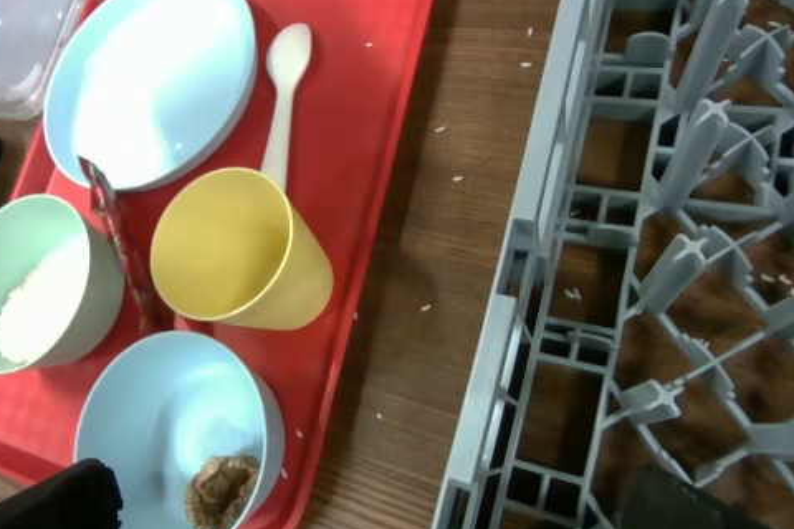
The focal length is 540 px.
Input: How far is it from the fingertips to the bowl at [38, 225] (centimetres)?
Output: Approx. 36.8 centimetres.
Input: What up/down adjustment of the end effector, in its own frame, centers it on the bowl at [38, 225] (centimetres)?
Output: Down by 4.1 centimetres.
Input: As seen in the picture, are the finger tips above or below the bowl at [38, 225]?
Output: Below.
